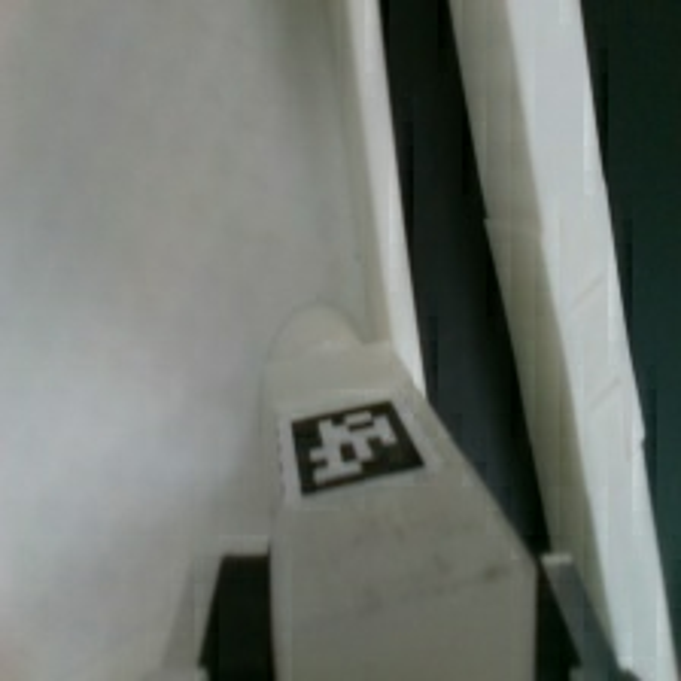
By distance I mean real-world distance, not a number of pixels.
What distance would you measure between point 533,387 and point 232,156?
0.354ft

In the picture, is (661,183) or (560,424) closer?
(560,424)

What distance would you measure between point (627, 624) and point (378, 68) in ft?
0.435

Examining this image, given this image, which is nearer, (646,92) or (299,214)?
(299,214)

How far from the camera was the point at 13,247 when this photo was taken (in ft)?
0.409

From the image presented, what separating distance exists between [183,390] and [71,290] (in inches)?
1.28

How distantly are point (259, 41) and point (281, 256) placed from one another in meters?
0.034

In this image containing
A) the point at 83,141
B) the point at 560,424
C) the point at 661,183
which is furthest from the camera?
the point at 661,183

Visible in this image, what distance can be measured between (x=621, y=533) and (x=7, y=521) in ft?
0.606

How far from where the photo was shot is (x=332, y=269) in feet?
0.480

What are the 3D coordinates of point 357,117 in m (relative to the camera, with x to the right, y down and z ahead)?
(0.003, -0.036, 0.140)

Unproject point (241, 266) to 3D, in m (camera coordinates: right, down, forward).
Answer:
(-0.030, -0.011, 0.140)

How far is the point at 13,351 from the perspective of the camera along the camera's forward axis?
0.128 m

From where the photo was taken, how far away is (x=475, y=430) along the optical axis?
0.171 m

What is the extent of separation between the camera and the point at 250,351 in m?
0.143

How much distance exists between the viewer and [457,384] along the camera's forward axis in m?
0.166

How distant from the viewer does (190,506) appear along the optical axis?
0.474 ft

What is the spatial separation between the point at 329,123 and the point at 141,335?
6.4 cm

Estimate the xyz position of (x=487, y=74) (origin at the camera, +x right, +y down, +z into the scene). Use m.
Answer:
(0.041, -0.042, 0.139)

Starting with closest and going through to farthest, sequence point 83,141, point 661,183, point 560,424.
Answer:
point 83,141, point 560,424, point 661,183

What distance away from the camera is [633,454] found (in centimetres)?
15.4

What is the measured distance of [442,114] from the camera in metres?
0.152
